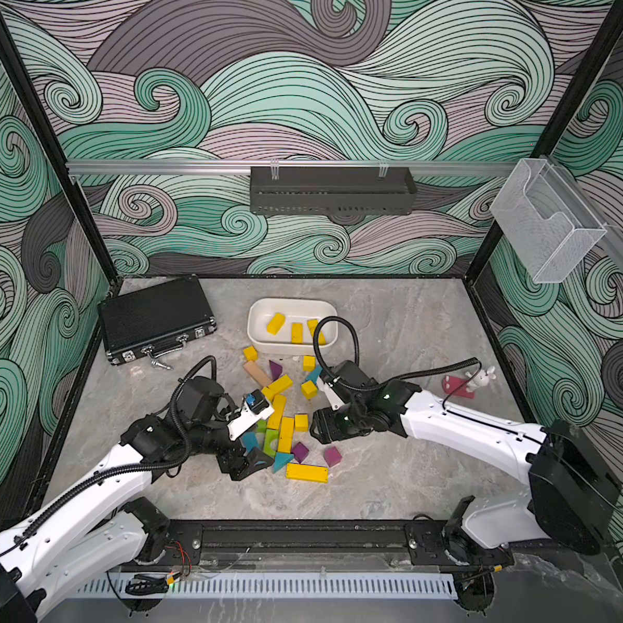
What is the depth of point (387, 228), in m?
1.148
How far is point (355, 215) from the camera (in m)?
1.123
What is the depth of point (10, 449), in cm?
80.1
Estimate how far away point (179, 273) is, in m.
1.267
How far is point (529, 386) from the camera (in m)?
1.007
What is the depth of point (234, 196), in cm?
106.2
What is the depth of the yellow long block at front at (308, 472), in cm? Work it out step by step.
Real size ≈ 9.5 cm
Endpoints: (286, 471), (329, 474)
Size in the image = √((329 - 286)² + (474 - 471)²) = 43 px
Focal length ≈ 380 px
Depth = focal length × real size / size in the image = 380 × 9.5 / 43 = 84.0 cm
